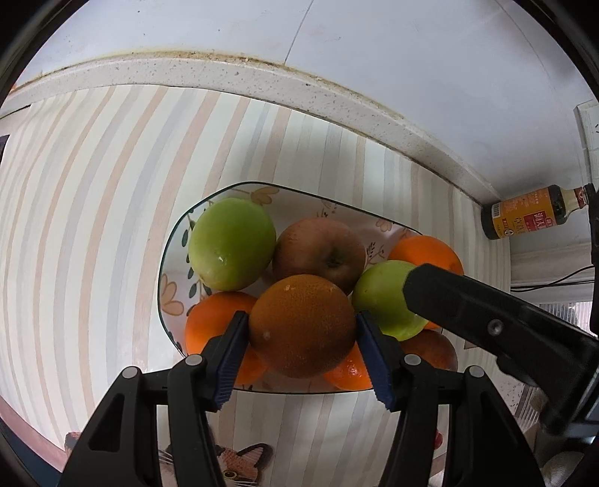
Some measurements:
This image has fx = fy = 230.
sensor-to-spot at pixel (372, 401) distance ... 0.21 m
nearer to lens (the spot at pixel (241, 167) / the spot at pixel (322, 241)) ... the spot at pixel (322, 241)
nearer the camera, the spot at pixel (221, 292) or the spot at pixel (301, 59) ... the spot at pixel (221, 292)
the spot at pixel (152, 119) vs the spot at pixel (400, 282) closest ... the spot at pixel (400, 282)
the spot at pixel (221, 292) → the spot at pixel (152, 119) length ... 0.19 m
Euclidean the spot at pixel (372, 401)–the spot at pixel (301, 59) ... 0.36 m
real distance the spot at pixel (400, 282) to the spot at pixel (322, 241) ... 0.05 m
